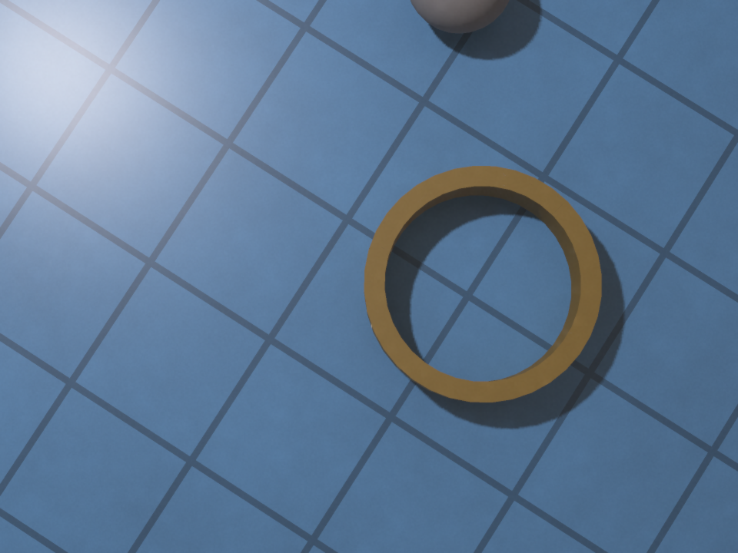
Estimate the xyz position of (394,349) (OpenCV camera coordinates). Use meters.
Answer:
(0.010, 0.028, 0.488)

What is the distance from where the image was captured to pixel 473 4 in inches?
19.19

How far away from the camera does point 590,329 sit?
489 mm

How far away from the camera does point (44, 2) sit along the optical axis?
525mm

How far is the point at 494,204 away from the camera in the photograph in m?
0.517

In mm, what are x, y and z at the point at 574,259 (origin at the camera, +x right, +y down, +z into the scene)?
(81, -7, 497)

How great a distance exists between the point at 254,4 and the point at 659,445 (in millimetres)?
244

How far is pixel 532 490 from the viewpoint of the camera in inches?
19.96

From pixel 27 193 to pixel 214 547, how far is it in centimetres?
16.2

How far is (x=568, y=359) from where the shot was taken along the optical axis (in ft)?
1.600

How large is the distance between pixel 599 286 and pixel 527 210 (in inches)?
1.86

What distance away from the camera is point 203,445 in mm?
509

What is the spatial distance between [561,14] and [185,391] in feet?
0.715

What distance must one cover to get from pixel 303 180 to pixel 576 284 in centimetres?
11.8

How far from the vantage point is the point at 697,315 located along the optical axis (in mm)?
513

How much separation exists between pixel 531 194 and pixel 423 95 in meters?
0.065

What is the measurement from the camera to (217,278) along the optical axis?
0.515 m

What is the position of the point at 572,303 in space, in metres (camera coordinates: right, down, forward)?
(0.081, 0.011, 0.507)
